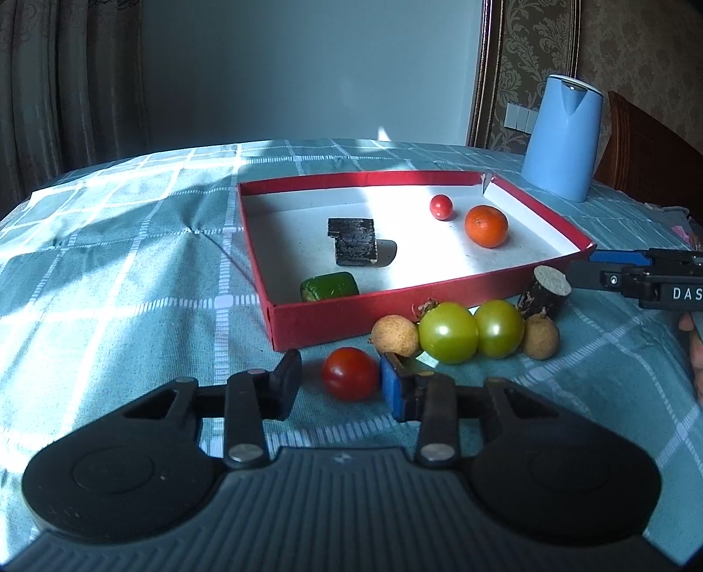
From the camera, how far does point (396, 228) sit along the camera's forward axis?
30.2cm

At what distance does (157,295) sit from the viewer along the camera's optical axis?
0.661ft

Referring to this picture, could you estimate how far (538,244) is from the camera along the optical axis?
0.310 metres

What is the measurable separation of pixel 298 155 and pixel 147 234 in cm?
30.6

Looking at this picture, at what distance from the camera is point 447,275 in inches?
9.77

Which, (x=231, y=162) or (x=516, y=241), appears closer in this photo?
(x=516, y=241)

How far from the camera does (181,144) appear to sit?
1073mm

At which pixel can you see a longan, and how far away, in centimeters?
[395,337], 16.6 centimeters

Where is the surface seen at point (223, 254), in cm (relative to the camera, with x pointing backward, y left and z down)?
(-25.2, 9.5, -2.0)

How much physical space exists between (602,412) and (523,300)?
0.336ft

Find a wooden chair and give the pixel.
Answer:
[650, 145]

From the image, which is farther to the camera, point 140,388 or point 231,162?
point 231,162

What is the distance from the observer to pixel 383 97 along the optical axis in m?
1.001

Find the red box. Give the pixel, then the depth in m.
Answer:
(395, 303), 0.178 m

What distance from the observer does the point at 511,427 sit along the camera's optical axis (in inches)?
2.50

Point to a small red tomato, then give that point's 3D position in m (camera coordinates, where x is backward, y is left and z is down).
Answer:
(440, 207), at (-0.318, -0.100, -0.073)

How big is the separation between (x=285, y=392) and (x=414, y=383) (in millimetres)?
44

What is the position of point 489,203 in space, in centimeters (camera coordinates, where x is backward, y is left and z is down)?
(-38.5, -19.0, -9.8)

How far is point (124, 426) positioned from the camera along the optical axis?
0.059 metres

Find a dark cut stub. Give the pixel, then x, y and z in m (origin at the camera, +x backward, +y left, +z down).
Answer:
(353, 242), at (-0.224, -0.008, -0.025)

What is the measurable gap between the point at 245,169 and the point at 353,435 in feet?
1.307

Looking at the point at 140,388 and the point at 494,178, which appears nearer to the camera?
the point at 140,388
